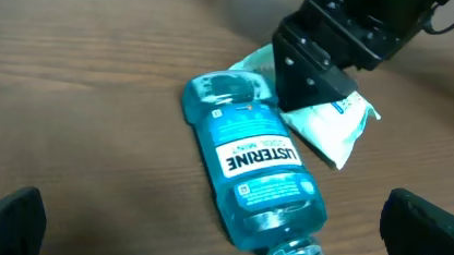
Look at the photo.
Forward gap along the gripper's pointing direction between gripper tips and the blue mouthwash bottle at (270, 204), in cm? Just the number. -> 8.7
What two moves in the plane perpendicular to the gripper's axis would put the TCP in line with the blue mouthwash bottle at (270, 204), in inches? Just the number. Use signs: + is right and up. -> [1.4, -3.3]
